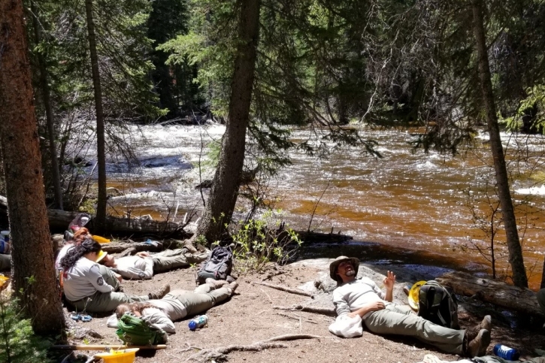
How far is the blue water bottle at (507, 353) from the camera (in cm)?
569.9
